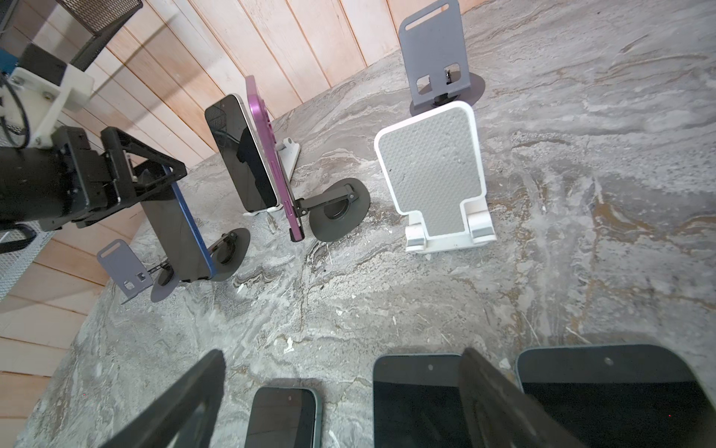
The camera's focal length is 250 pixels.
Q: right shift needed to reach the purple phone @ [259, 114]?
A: No.
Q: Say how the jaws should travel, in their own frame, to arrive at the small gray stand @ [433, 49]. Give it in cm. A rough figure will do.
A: 10 cm to the right; 12 cm up; 24 cm forward.
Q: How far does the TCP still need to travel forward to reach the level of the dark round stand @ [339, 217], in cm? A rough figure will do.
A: Around 21 cm.
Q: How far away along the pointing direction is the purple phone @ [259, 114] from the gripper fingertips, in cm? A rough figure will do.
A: Around 14 cm.
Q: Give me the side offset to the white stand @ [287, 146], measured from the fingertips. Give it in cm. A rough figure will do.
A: 9 cm to the left.
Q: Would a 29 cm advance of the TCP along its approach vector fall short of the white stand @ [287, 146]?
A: Yes.
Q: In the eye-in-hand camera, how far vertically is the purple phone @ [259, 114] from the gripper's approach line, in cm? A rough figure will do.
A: 7 cm up.
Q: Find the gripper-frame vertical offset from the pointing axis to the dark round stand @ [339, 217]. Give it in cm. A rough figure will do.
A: 4 cm down.
